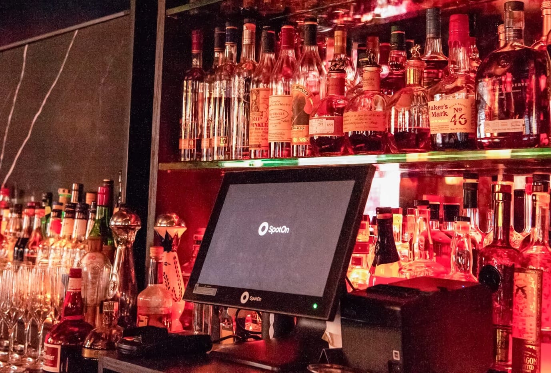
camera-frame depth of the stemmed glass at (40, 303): 2.19m
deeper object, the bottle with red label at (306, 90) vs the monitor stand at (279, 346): the bottle with red label
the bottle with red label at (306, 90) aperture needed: 0.07m
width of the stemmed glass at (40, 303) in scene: 0.05m
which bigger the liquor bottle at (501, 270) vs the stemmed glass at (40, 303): the liquor bottle
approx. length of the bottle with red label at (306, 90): 0.28m
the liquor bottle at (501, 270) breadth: 0.06m
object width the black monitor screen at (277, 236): 0.29m
